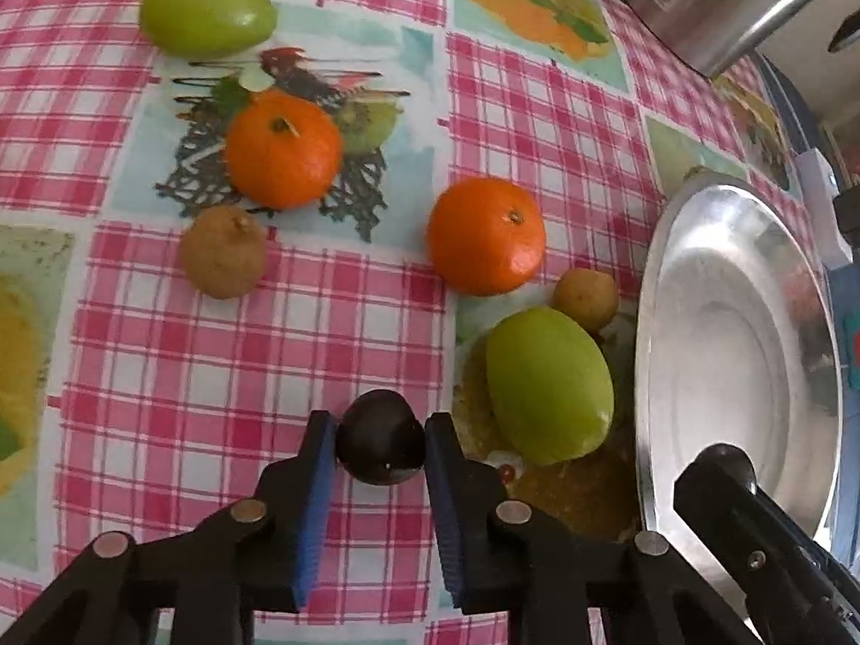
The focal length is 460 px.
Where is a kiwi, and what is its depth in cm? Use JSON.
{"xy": [223, 248], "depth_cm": 11.8}
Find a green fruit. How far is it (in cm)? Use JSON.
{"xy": [546, 369], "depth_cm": 12.4}
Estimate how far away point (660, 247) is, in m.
0.148
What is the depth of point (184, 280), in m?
0.135
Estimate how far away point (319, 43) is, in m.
0.170
